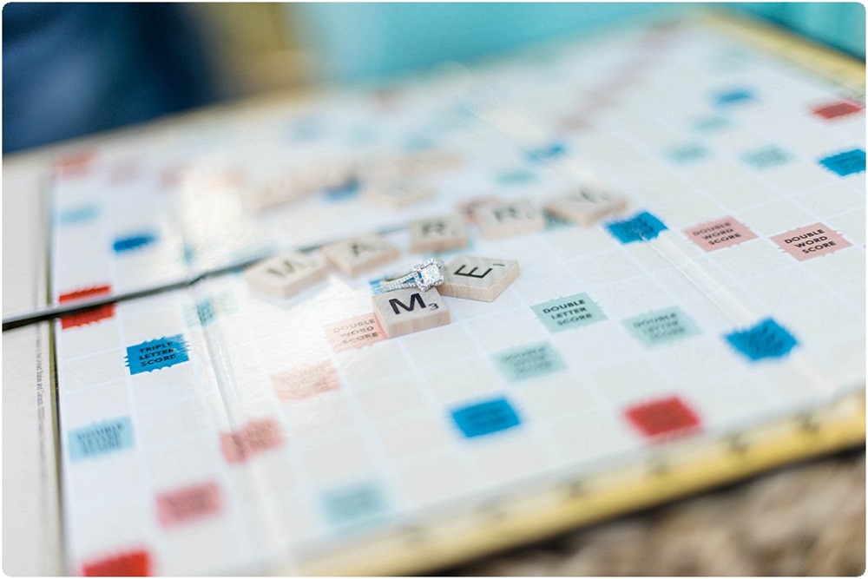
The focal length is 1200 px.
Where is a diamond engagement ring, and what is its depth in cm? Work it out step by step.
Position in the image: (417, 278)
Opposite edges: (375, 291), (443, 267)
Size in pixels = sqrt((443 - 375)^2 + (291 - 267)^2) = 72 px
True size ≈ 2.0 cm
Depth = focal length * true size / size in pixels = 1200 * 2.0 / 72 = 33.3 cm
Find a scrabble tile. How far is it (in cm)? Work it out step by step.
Position in the image: (286, 273)
Opposite edges: (247, 281), (327, 266)
Size in pixels = sqrt((327 - 247)^2 + (281 - 266)^2) = 81 px
True size ≈ 2.4 cm
Depth = focal length * true size / size in pixels = 1200 * 2.4 / 81 = 35.6 cm
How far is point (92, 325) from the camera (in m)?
0.350
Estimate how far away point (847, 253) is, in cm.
32.9
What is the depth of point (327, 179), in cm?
42.0
